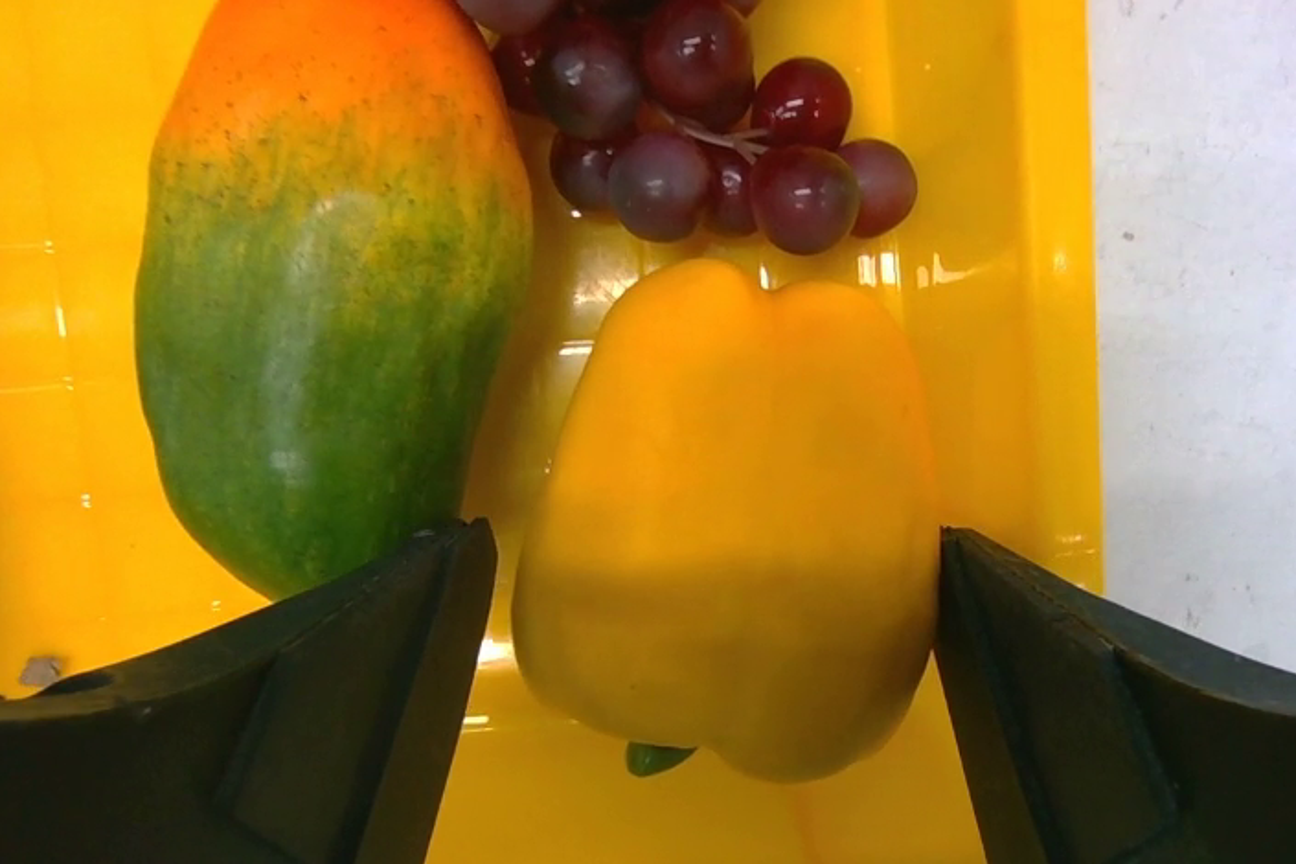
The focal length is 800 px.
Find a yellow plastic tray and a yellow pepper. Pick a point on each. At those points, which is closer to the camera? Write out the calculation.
Yellow plastic tray: at (87, 583), depth ≈ 17.9 cm
Yellow pepper: at (725, 602), depth ≈ 11.6 cm
Depths: 11.6 < 17.9
Closer to the camera: yellow pepper
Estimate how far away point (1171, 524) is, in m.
0.19
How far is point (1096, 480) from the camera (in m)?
0.12
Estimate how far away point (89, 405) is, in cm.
17.5
